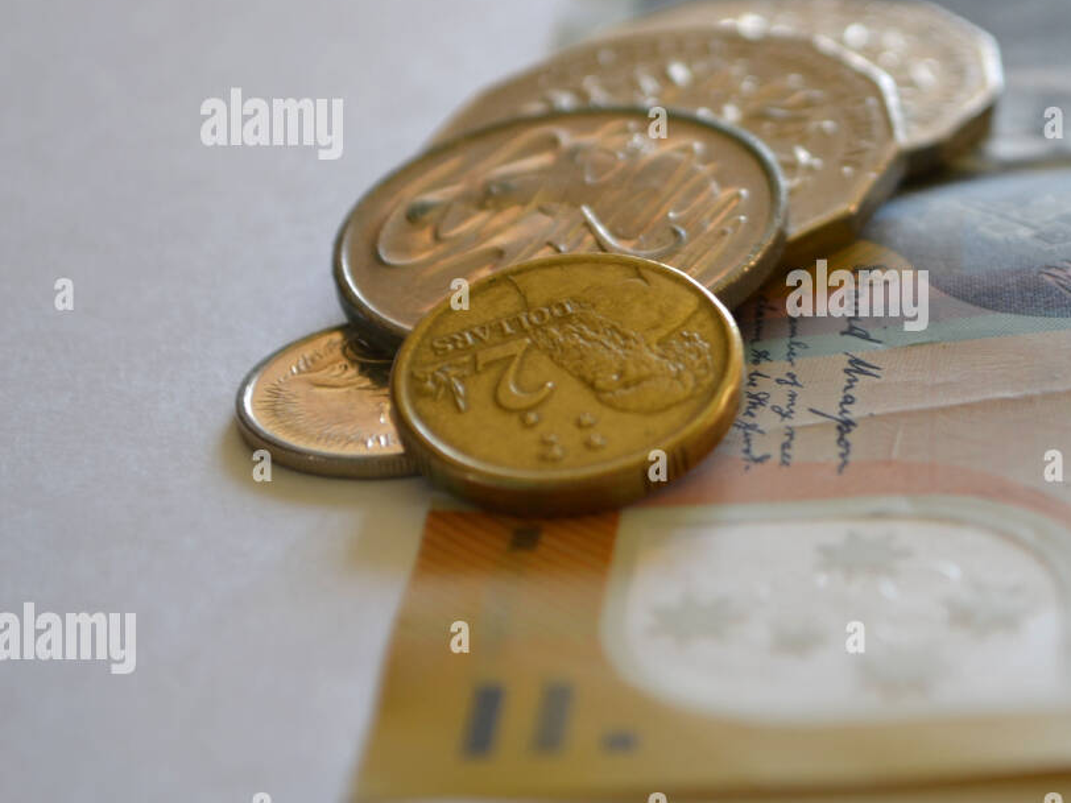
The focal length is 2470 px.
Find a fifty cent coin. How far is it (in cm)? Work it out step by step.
Location: (741, 92)
Edge pixels: (491, 86), (898, 148)
Span in the image = sqrt((898 - 491)^2 + (148 - 86)^2) = 412 px
Physical span ≈ 2.8 cm
Depth = focal length * physical span / span in the image = 2470 * 2.8 / 412 = 16.8 cm
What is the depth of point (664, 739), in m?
0.124
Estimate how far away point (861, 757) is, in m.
0.122
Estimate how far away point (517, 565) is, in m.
0.134
